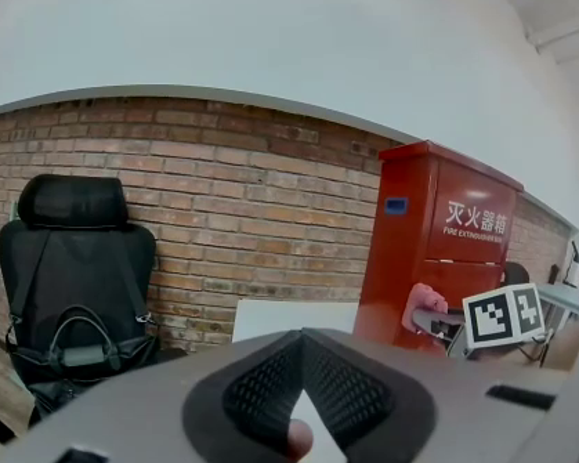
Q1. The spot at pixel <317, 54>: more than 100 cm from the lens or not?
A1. No

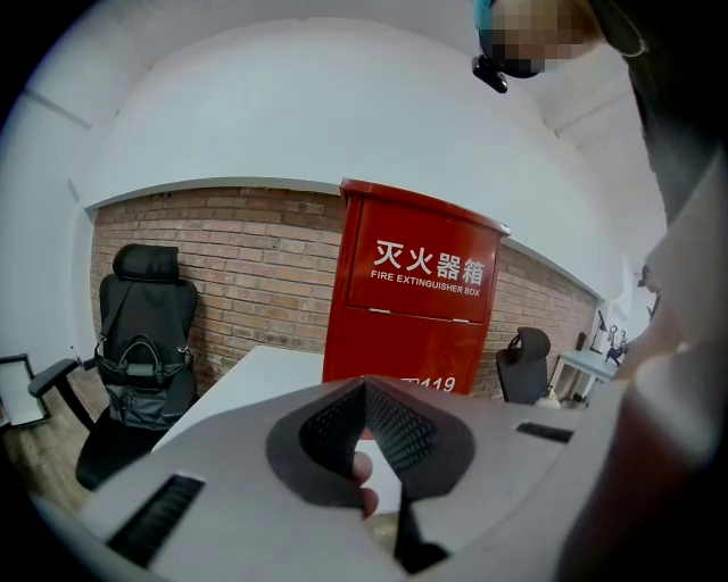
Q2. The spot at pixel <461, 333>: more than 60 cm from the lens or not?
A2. No

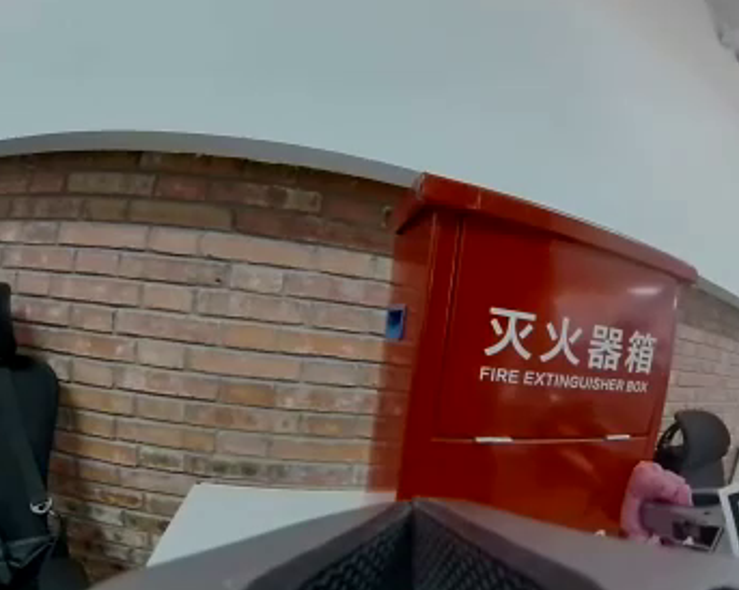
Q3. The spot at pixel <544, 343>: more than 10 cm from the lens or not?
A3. Yes

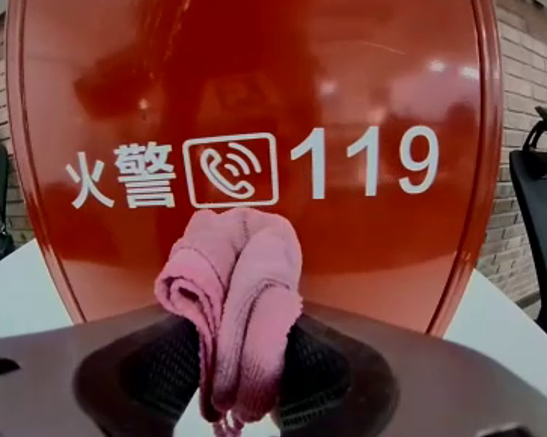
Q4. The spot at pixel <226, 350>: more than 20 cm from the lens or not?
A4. No

